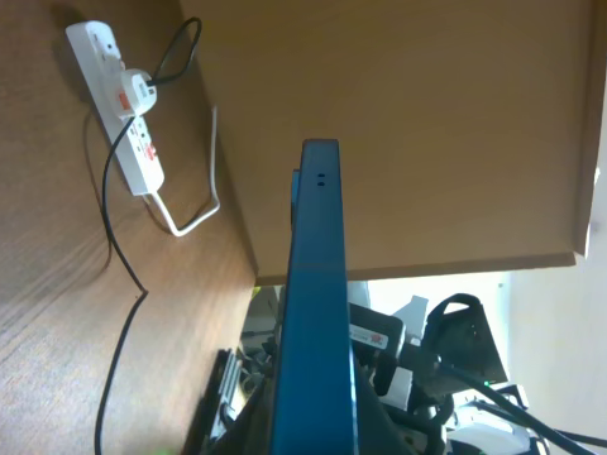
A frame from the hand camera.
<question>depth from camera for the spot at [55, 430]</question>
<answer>About 36.6 centimetres.</answer>
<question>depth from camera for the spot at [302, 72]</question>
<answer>About 82.7 centimetres.</answer>
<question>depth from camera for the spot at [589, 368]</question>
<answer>About 303.1 centimetres.</answer>
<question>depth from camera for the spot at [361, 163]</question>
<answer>About 89.2 centimetres.</answer>
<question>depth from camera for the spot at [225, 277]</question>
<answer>About 84.0 centimetres.</answer>
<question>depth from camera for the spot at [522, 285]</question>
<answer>About 284.2 centimetres.</answer>
